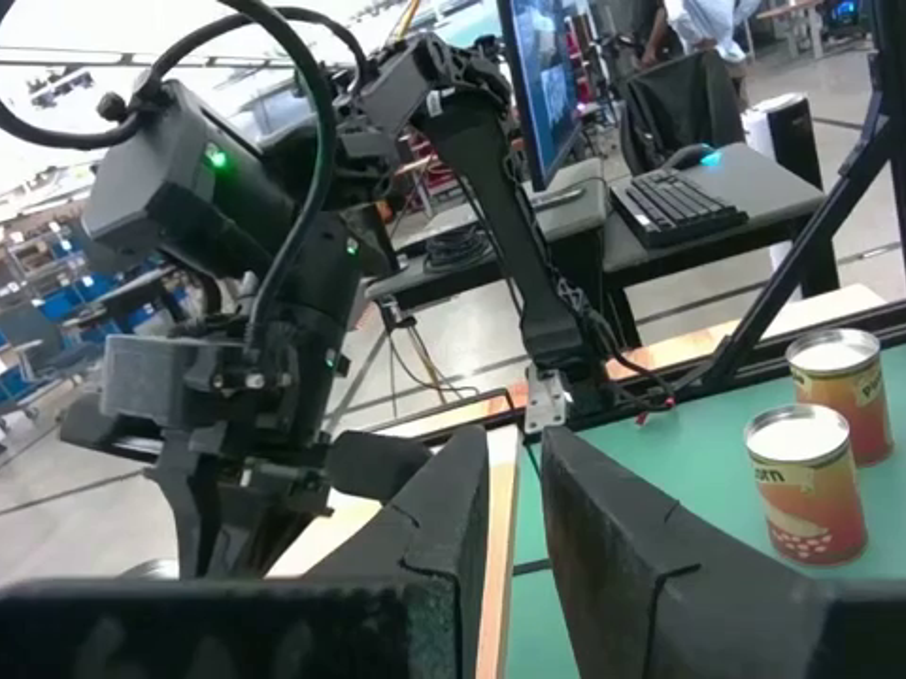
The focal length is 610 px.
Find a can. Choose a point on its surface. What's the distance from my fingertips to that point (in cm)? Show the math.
Where the fingertips would meet: at (515, 452), depth ≈ 11.0 cm
Can: at (799, 444), depth ≈ 42.4 cm
Forward = object depth - fingertip depth = 42.4 - 11.0 = 31.4 cm
Right of the fingertips ≈ 22.7 cm
Down from the fingertips ≈ 5.0 cm
Straight-line distance = √(forward² + right² + down²) = √(31.4² + 22.7² + 5.0²) = 39.1 cm
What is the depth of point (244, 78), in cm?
479.1
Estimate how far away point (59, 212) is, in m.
4.999
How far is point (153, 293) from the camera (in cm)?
408.7
